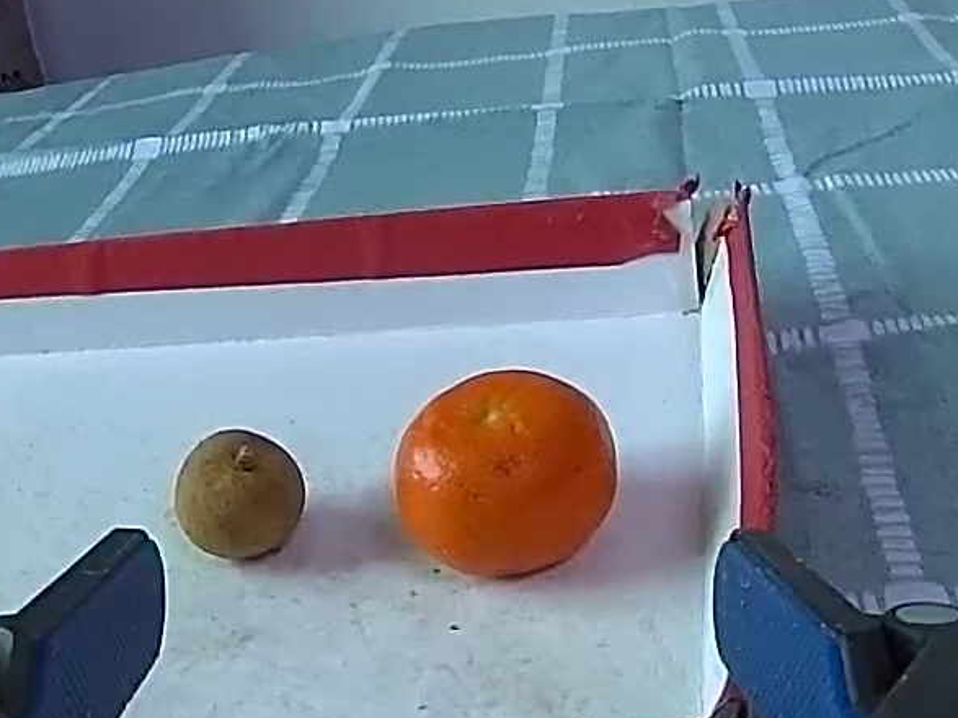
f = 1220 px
* **the brown round fruit seen at [240, 495] span across:** 2.8cm.
* **the brown round fruit seen at [240, 495] range from camera:** 25.2cm.
* **breadth of the bright orange mandarin:** 4.4cm.
